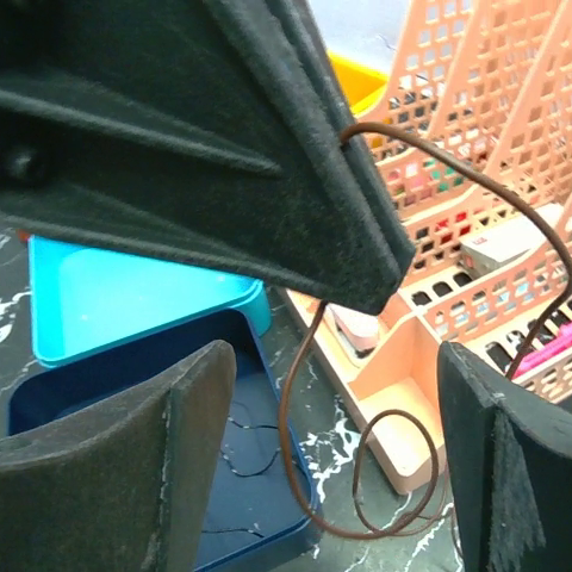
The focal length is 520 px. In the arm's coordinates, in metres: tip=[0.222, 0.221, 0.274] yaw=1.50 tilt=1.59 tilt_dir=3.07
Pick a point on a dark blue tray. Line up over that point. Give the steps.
Dark blue tray: pixel (279, 535)
Where the gripper would land: (332, 352)
Error right in the picture ≈ -0.050 m
Error up in the picture ≈ 0.010 m (as if seen from straight overhead; perspective puts the point's pixel below the landing spot)
Picture right, in the arm's axes = (cos(yaw), sin(yaw)) = (cos(1.50), sin(1.50)) = (0.071, 0.997)
Picture up, in the arm's axes = (-sin(yaw), cos(yaw)) = (-0.997, 0.071)
Move = error right * picture right + error up * picture up = -0.050 * (0.071, 0.997) + 0.010 * (-0.997, 0.071) = (-0.014, -0.049) m
Target = tip + move = (0.222, 0.221) + (-0.014, -0.049) = (0.208, 0.172) m
Distance to move = sqrt((-0.014)^2 + (-0.049)^2) = 0.051 m
Lined up to begin with (within 0.02 m)? 0.051 >= 0.02, so no
